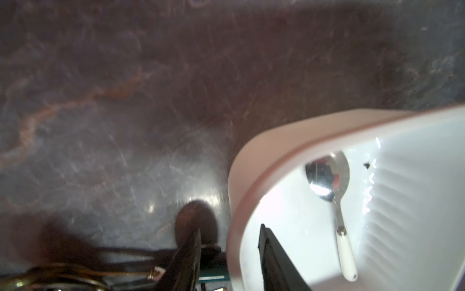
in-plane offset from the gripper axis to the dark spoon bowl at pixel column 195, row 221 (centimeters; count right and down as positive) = -3.1, 3.2
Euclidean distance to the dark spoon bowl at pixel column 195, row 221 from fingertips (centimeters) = 5.7
